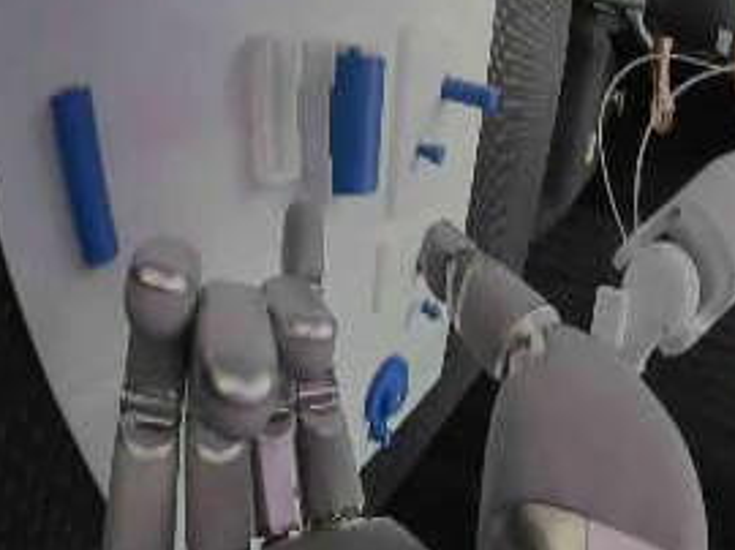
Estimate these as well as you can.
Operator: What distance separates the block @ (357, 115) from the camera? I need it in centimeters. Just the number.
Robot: 17.1
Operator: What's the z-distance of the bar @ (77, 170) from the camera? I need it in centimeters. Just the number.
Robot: 9.2
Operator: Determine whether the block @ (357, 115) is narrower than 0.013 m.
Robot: No.
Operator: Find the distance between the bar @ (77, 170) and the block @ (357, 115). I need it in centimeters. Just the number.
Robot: 12.6
